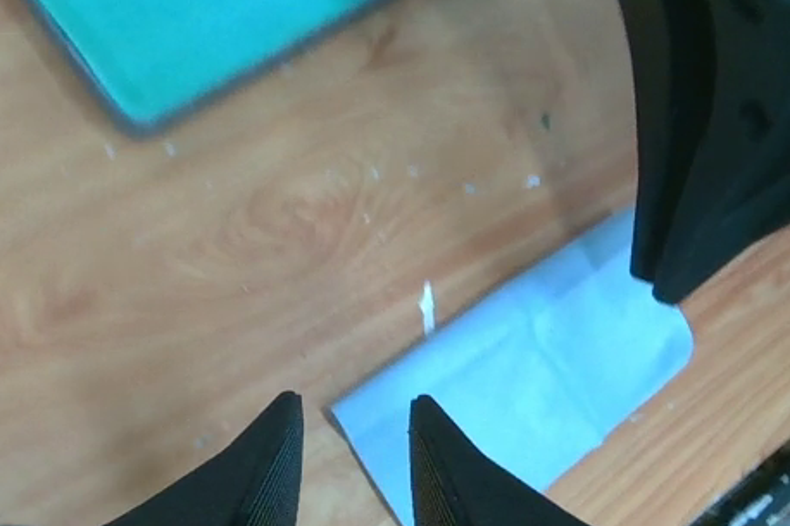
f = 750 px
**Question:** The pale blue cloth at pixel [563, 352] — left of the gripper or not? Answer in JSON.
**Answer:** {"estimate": false}

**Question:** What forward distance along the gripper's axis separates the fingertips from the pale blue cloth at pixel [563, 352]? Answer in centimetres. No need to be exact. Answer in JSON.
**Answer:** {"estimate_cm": 8}

